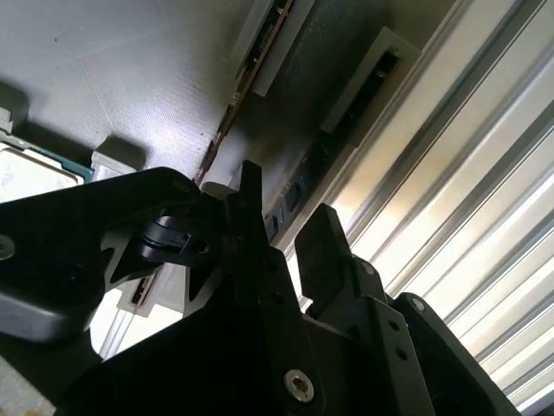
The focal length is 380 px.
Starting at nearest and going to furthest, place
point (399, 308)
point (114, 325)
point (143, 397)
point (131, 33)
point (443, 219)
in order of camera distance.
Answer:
1. point (143, 397)
2. point (399, 308)
3. point (131, 33)
4. point (443, 219)
5. point (114, 325)

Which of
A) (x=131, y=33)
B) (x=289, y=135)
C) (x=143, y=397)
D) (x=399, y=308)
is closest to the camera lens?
(x=143, y=397)

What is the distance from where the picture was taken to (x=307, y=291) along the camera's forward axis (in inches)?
4.97

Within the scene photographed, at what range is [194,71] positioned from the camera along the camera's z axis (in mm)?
137

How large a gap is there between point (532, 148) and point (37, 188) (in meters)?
0.20

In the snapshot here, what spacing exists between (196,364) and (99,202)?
0.147 feet

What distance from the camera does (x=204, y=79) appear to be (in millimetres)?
139

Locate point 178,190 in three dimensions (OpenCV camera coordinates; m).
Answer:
(-0.027, -0.005, 0.104)

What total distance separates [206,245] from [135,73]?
7.3cm

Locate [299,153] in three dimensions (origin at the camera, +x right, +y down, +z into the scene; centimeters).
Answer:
(0.9, -2.2, 15.5)

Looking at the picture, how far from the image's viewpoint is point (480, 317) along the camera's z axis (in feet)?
0.69

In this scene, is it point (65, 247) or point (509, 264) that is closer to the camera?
point (65, 247)

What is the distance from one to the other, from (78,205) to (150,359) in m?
0.04

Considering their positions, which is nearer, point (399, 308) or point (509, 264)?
point (399, 308)

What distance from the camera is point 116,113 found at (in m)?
0.14

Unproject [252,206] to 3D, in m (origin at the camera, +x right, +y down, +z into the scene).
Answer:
(-0.008, -0.001, 0.114)

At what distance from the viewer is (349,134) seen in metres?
0.13

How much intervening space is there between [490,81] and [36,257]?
162 mm

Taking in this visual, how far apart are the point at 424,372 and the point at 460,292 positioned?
4.87 inches

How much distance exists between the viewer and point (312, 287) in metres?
0.12

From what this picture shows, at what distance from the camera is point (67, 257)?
0.231 feet

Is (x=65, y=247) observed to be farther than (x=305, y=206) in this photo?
No

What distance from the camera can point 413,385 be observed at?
0.241 feet
